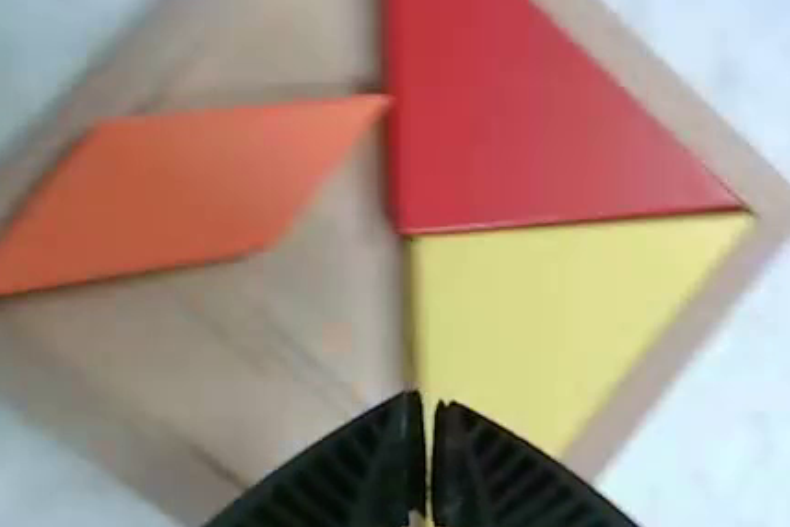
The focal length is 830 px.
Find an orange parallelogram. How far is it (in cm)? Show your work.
Position in the image: (175, 194)
Edge pixels: (159, 115), (183, 267)
Size in pixels = √((183 - 159)² + (267 - 115)²) = 154 px
True size ≈ 2.7 cm
Distance = focal length × true size / size in pixels = 830 × 2.7 / 154 = 14.6 cm
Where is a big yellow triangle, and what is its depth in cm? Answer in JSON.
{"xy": [564, 304], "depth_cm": 15.8}
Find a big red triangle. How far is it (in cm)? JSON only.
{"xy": [496, 102], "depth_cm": 15.5}
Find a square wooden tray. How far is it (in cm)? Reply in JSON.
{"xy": [249, 339], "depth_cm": 15.2}
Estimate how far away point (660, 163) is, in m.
0.161
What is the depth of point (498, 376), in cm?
15.6
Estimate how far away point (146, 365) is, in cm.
14.9
